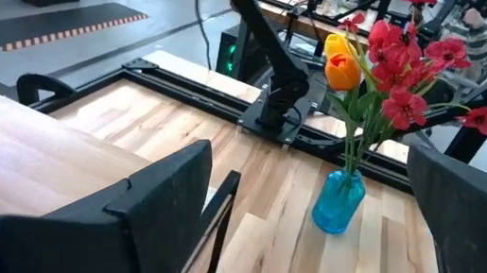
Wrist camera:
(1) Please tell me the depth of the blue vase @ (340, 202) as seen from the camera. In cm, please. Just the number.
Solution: 46.8
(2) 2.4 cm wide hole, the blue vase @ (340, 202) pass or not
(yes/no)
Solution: No.
